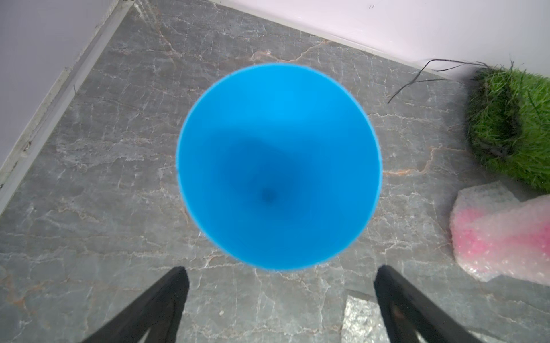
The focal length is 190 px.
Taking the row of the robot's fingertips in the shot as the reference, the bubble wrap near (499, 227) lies above it.
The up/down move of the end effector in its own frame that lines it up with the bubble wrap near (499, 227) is 5cm down.
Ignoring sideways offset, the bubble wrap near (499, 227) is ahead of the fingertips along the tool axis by 9cm.
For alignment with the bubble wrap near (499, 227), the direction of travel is right.
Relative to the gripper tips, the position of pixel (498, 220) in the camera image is higher.
